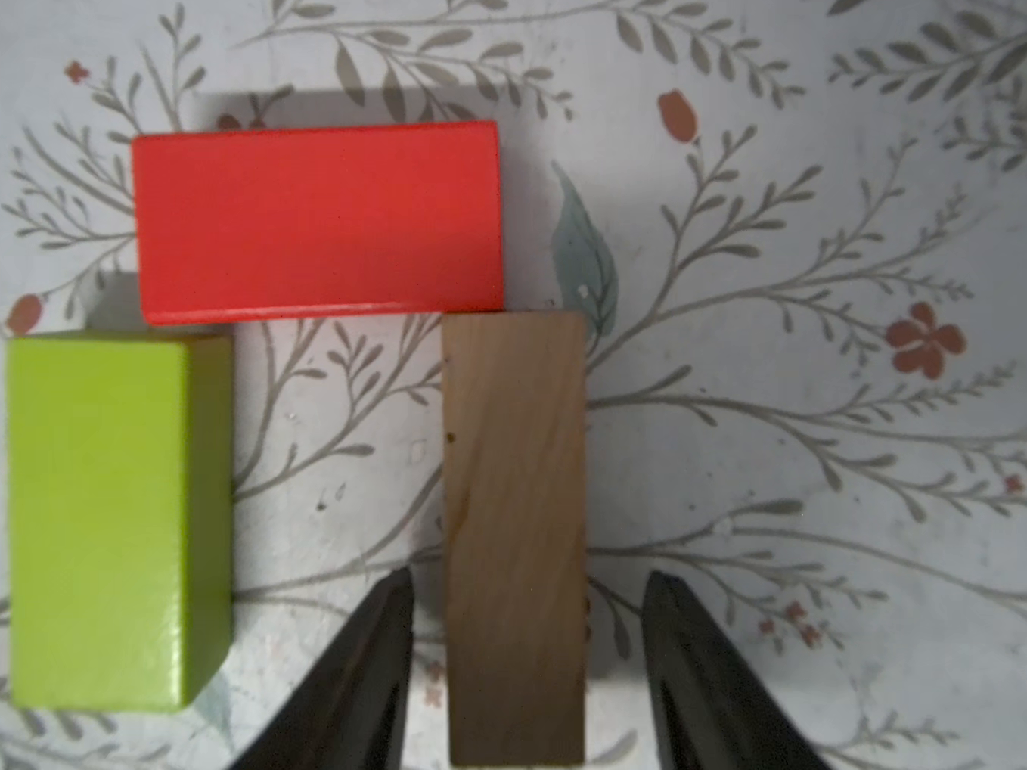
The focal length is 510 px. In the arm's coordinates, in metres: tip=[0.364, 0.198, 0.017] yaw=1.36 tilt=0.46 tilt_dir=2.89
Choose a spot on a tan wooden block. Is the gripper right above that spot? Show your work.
Tan wooden block: at (516, 538)
Going straight down, the gripper lands at: (539, 603)
Offset right in the picture: about -0.004 m
Offset up in the picture: about 0.015 m
Picture right, in the arm's axes = (cos(yaw), sin(yaw)) = (cos(1.36), sin(1.36)) = (0.209, 0.978)
Picture up, in the arm's axes = (-sin(yaw), cos(yaw)) = (-0.978, 0.209)
Move = offset right * picture right + offset up * picture up = -0.004 * (0.209, 0.978) + 0.015 * (-0.978, 0.209) = (-0.016, -0.001) m
Target = tip + move = (0.364, 0.198) + (-0.016, -0.001) = (0.348, 0.197) m
Length of the move = sqrt((-0.016)^2 + (-0.001)^2) = 0.016 m
Lined up (within 0.02 m)? 0.016 < 0.02, so yes
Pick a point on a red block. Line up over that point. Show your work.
Red block: at (318, 223)
Going straight down, the gripper lands at: (539, 603)
Offset right in the picture: about -0.037 m
Offset up in the picture: about 0.064 m
Picture right, in the arm's axes = (cos(yaw), sin(yaw)) = (cos(1.36), sin(1.36)) = (0.209, 0.978)
Picture up, in the arm's axes = (-sin(yaw), cos(yaw)) = (-0.978, 0.209)
Move = offset right * picture right + offset up * picture up = -0.037 * (0.209, 0.978) + 0.064 * (-0.978, 0.209) = (-0.070, -0.023) m
Target = tip + move = (0.364, 0.198) + (-0.070, -0.023) = (0.294, 0.175) m
Length of the move = sqrt((-0.070)^2 + (-0.023)^2) = 0.074 m
Lined up before the move (within 0.02 m)? 0.074 >= 0.02, so no
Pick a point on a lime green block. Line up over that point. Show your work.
Lime green block: at (106, 522)
Going straight down, the gripper lands at: (539, 603)
Offset right in the picture: about -0.074 m
Offset up in the picture: about 0.017 m
Picture right, in the arm's axes = (cos(yaw), sin(yaw)) = (cos(1.36), sin(1.36)) = (0.209, 0.978)
Picture up, in the arm's axes = (-sin(yaw), cos(yaw)) = (-0.978, 0.209)
Move = offset right * picture right + offset up * picture up = -0.074 * (0.209, 0.978) + 0.017 * (-0.978, 0.209) = (-0.032, -0.069) m
Target = tip + move = (0.364, 0.198) + (-0.032, -0.069) = (0.332, 0.129) m
Length of the move = sqrt((-0.032)^2 + (-0.069)^2) = 0.076 m
Lined up before the move (within 0.02 m)? 0.076 >= 0.02, so no
